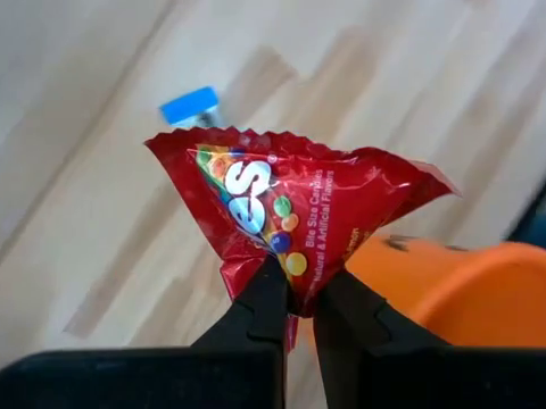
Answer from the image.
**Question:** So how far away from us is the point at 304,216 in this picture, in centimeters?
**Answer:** 8.6 centimeters

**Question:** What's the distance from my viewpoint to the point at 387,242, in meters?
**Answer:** 0.255 meters

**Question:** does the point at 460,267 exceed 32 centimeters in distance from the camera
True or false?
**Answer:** false

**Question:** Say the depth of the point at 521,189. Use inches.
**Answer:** 14.8 inches

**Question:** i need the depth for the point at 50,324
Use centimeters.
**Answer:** 23.7 centimeters

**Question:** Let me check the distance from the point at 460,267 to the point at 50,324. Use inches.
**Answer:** 9.8 inches

